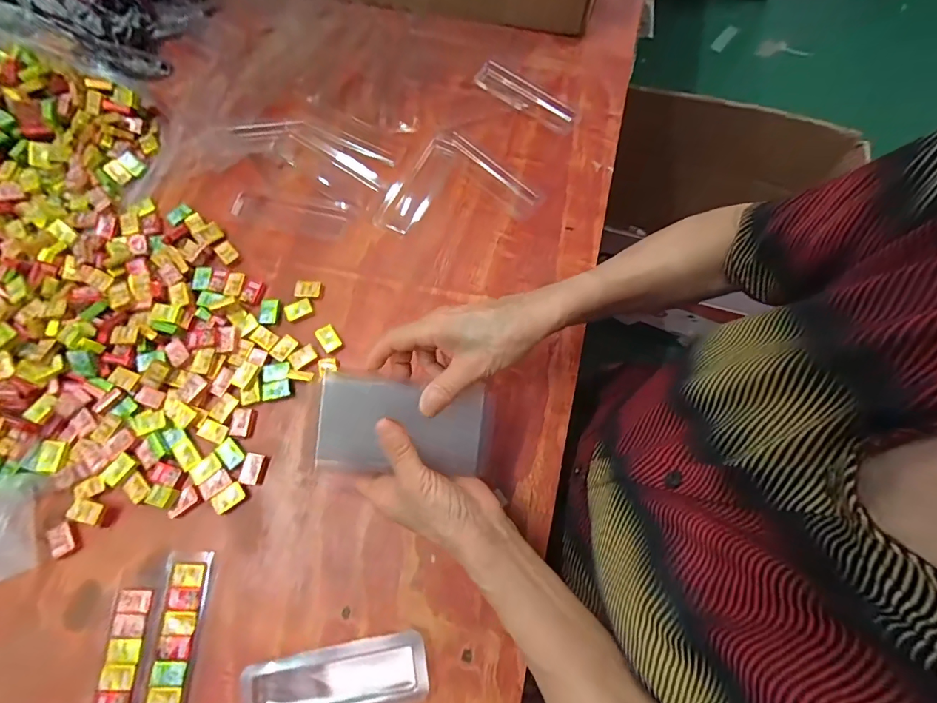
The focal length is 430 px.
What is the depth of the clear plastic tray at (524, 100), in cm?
50.1
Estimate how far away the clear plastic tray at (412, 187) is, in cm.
47.0
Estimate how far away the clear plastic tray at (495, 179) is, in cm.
47.5
